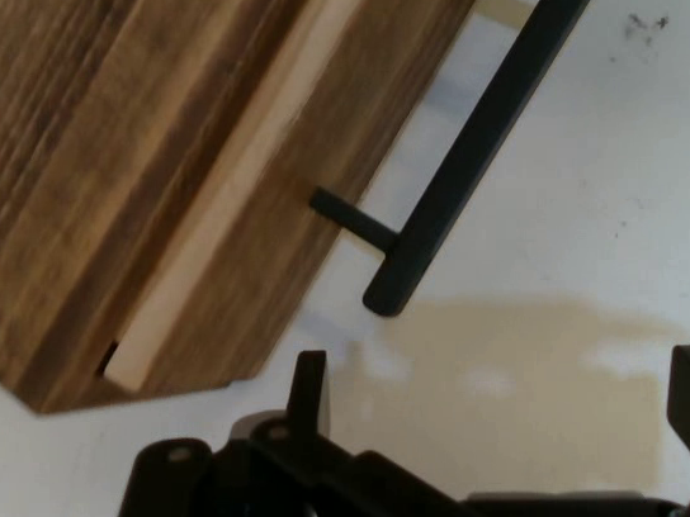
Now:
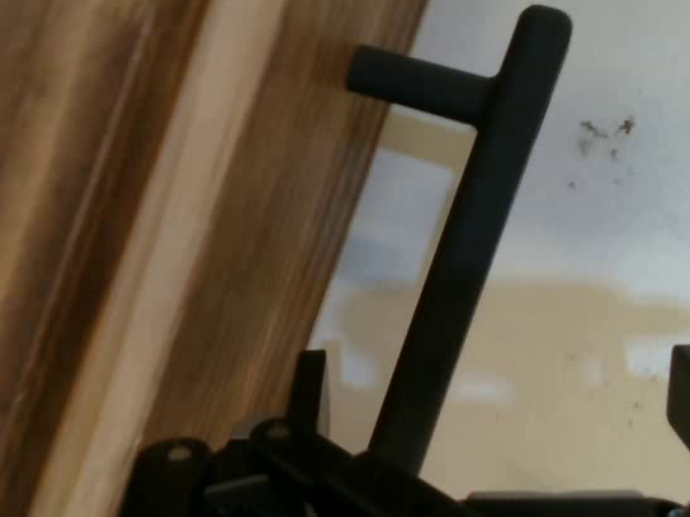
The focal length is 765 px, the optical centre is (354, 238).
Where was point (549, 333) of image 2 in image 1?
[570, 165]
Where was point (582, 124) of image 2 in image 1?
[630, 16]
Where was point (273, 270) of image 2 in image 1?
[388, 57]
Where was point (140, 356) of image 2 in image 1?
[308, 64]
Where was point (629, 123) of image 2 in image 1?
[664, 20]
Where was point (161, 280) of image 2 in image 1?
[331, 18]
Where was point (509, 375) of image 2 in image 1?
[533, 191]
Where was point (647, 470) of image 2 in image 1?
[618, 270]
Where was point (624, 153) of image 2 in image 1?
[656, 43]
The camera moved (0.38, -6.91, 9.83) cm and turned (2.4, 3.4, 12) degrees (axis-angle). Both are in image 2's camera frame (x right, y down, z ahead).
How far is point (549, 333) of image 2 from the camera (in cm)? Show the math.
Match in image 1: (570, 165)
Lens distortion: small
With the camera's turn undone = (570, 165) rotated by (-2.4, -3.4, -12) degrees = (505, 160)
Parallax in y = 160 - 333 = -173 px
Pixels from centre = 160 - 238 = -78 px
Depth = (focal length × move down - pixels from centre × move ahead) / parallax = (765 × (-6.91) - (-78) × 9.83) / (-173) = (-5286.15 - (-766.74)) / (-173) = -4519.41 / (-173) = 26.1 cm
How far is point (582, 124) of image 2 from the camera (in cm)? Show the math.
Match in image 1: (630, 16)
Lens distortion: small
With the camera's turn undone = (630, 16) rotated by (-2.4, -3.4, -12) degrees = (530, 8)
Parallax in y = 8 - 124 = -116 px
Pixels from centre = 8 - 238 = -230 px
Depth = (focal length × move down - pixels from centre × move ahead) / parallax = (765 × (-6.91) - (-230) × 9.83) / (-116) = (-5286.15 - (-2260.9)) / (-116) = -3025.25 / (-116) = 26.1 cm
